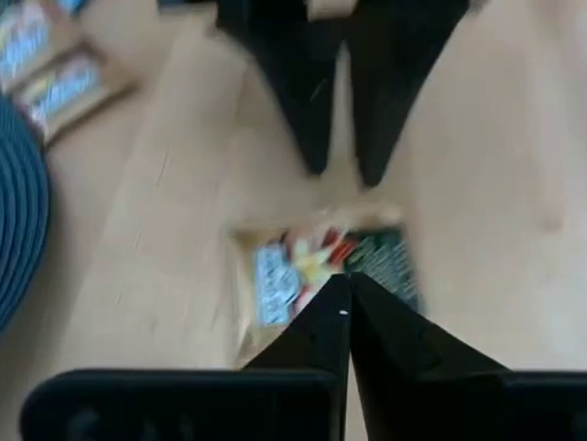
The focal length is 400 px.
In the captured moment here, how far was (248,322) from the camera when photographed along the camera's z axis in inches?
6.26

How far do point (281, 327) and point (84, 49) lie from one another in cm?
20.2

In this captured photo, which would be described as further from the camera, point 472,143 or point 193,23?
point 193,23

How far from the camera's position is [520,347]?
0.150m

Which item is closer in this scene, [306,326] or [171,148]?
[306,326]

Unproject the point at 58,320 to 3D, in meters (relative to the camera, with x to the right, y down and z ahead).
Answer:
(-0.094, 0.040, 0.162)

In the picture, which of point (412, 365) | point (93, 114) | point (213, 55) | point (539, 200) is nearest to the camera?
point (412, 365)

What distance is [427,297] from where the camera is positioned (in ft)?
0.530

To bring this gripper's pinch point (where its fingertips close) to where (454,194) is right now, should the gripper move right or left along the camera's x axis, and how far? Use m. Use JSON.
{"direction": "right", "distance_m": 0.062}

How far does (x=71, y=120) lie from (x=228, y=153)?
0.089 metres

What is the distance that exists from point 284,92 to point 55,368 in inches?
5.60

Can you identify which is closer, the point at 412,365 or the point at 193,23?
the point at 412,365

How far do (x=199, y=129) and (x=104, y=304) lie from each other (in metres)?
0.099

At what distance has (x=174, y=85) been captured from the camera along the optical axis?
23.0 cm

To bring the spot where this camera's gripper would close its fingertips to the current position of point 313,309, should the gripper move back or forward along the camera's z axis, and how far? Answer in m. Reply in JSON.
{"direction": "back", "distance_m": 0.028}

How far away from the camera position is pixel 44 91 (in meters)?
0.223

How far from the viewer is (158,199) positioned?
191 mm

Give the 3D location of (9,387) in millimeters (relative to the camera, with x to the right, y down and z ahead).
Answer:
(-105, 62, 150)

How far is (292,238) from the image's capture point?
17.7 cm

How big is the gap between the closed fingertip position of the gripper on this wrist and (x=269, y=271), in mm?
65

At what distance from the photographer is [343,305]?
8.3cm

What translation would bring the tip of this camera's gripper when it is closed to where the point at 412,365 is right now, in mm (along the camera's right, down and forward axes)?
(3, 3, -47)

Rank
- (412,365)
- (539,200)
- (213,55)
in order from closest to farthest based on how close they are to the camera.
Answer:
(412,365) → (539,200) → (213,55)

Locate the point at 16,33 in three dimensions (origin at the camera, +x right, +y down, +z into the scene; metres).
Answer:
(-0.160, -0.108, 0.236)

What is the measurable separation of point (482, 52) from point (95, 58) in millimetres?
235

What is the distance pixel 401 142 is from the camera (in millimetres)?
205

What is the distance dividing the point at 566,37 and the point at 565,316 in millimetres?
197
